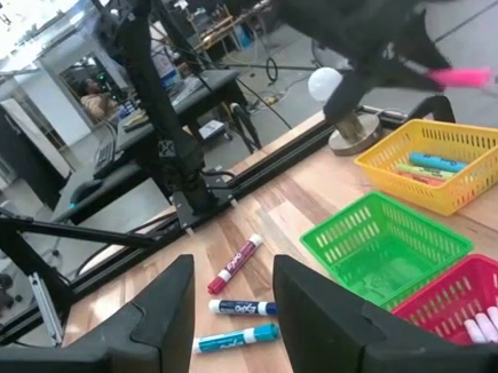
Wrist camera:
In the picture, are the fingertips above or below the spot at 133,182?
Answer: Below
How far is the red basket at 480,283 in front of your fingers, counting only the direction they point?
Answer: 17.2 cm
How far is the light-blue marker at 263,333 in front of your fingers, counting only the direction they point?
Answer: 24.9 cm
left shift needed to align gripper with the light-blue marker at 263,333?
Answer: No
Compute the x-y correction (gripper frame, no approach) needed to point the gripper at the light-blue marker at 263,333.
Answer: Right: 6.4 cm, then down: 23.3 cm
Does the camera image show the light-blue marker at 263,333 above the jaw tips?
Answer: No
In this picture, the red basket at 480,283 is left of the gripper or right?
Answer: Right
